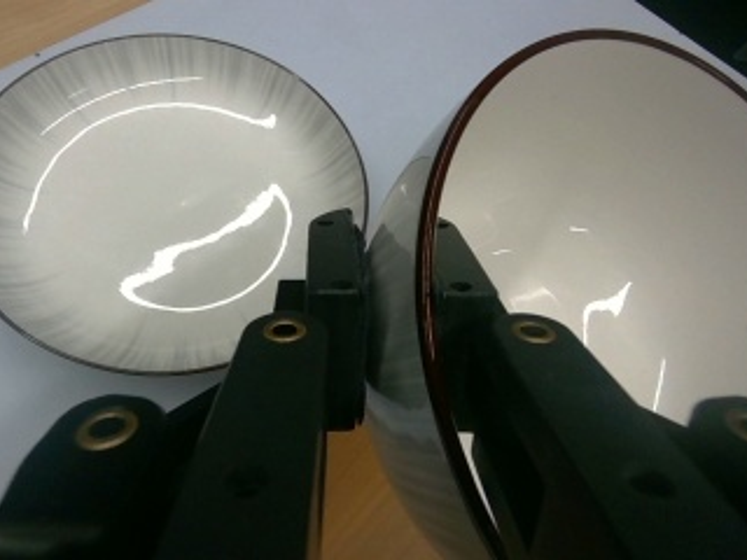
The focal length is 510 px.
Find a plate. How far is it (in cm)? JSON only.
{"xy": [159, 197], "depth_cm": 25.7}
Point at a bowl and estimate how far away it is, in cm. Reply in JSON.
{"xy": [645, 267], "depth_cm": 16.5}
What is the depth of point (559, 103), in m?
0.134
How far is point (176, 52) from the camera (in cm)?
26.4
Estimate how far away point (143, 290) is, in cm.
23.4
